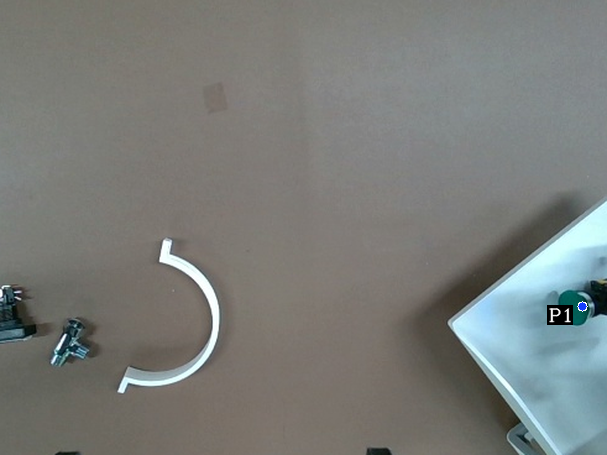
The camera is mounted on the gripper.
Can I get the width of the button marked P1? 33 mm
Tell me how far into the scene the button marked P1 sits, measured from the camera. 507 mm
